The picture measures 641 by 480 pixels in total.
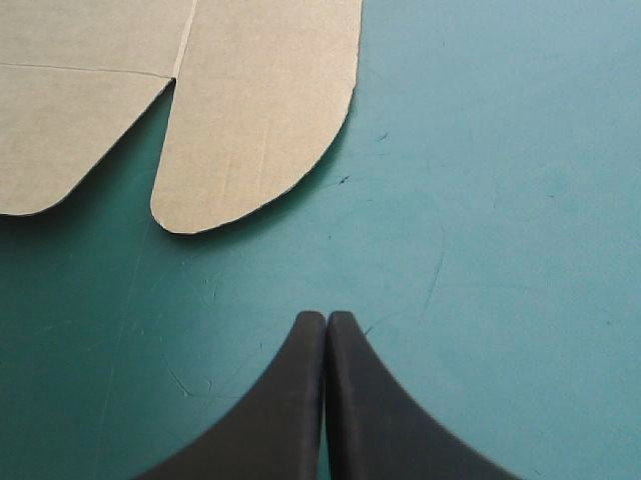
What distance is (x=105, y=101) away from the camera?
260 mm

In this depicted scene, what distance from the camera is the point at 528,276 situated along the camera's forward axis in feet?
0.732

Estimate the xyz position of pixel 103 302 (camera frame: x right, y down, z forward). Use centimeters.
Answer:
(-9.8, 3.9, 22.6)

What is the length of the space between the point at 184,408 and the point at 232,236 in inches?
3.04

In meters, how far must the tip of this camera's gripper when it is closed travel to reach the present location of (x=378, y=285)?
0.102

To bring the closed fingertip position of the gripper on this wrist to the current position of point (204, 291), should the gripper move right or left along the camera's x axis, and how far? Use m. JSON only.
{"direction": "left", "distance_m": 0.053}

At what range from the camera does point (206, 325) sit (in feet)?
0.718

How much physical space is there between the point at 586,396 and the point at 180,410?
165 millimetres

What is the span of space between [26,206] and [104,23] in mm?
118

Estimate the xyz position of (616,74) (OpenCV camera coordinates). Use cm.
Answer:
(15.9, -7.7, 26.8)

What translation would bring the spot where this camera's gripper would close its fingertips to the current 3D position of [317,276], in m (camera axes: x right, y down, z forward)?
(-0.002, -0.005, 0.102)

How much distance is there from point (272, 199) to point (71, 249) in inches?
3.86

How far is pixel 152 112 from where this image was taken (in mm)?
262

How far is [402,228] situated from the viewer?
0.764 ft

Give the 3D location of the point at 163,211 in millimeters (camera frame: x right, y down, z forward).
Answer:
(-75, -3, 239)

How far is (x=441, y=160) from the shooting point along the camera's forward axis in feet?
0.812

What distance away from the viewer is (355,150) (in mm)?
252

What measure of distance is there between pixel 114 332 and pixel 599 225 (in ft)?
0.744

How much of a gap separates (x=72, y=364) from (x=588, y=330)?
0.222m

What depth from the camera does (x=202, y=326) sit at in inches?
8.62

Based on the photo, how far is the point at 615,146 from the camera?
25.1cm

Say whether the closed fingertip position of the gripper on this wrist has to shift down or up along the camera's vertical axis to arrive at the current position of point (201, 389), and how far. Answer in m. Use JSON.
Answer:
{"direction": "down", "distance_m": 0.040}
